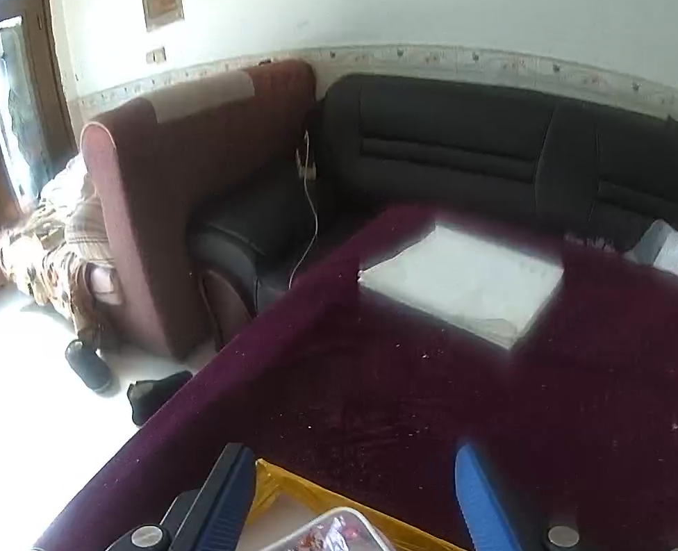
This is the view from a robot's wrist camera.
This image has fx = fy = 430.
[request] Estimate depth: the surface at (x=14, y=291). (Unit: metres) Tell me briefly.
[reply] Maybe 2.04 meters.
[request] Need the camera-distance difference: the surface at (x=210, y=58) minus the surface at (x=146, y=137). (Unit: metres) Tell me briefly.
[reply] Something like 0.78 meters.
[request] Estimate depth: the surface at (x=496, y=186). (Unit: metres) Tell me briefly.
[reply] Estimated at 1.24 meters.
